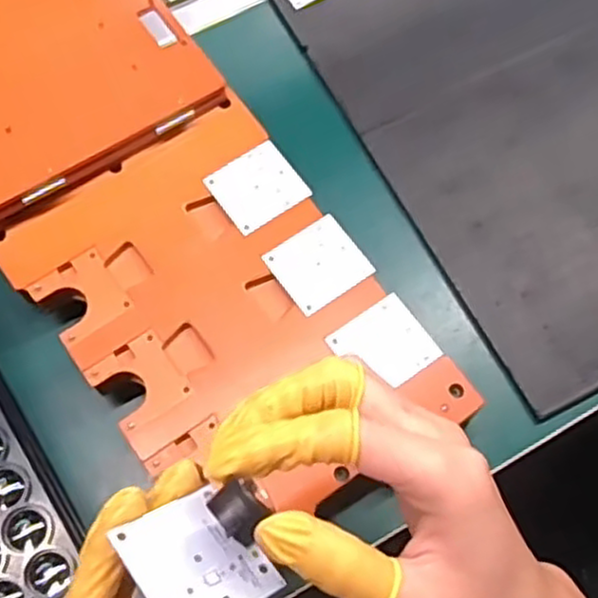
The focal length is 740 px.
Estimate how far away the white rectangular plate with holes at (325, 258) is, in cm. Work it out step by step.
Edge pixels: (283, 288), (353, 241)
Actual span: about 4.7 cm
Span in pixels = sqrt((353 - 283)^2 + (288 - 241)^2) = 84 px
Distance from the camera = focal length * actual span / span in pixels = 740 * 4.7 / 84 = 41.4 cm
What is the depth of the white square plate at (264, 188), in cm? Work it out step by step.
Edge pixels: (222, 209), (291, 166)
Actual span: about 4.7 cm
Span in pixels = sqrt((291 - 222)^2 + (209 - 166)^2) = 81 px
Distance from the camera = focal length * actual span / span in pixels = 740 * 4.7 / 81 = 42.9 cm
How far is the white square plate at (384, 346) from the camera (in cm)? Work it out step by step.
Edge pixels: (336, 355), (405, 305)
Actual span: about 4.6 cm
Span in pixels = sqrt((405 - 336)^2 + (355 - 305)^2) = 85 px
Distance from the camera = focal length * actual span / span in pixels = 740 * 4.6 / 85 = 40.0 cm
